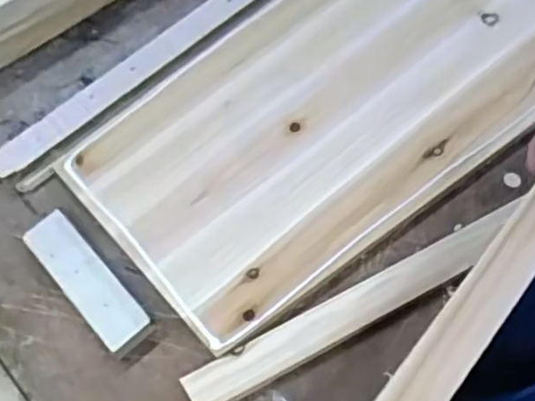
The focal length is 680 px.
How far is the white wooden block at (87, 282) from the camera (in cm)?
46.0
